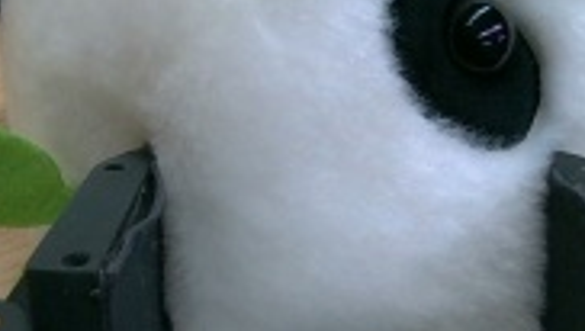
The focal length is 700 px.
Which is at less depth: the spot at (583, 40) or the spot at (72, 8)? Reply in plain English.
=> Of the spot at (583, 40) and the spot at (72, 8), the shallower in depth is the spot at (583, 40).
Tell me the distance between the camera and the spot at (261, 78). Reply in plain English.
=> In camera coordinates, the spot at (261, 78) has a depth of 0.099 m.
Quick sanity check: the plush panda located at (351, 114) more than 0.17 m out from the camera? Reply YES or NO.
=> NO
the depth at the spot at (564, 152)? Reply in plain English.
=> The distance from the camera to the spot at (564, 152) is 0.095 m.
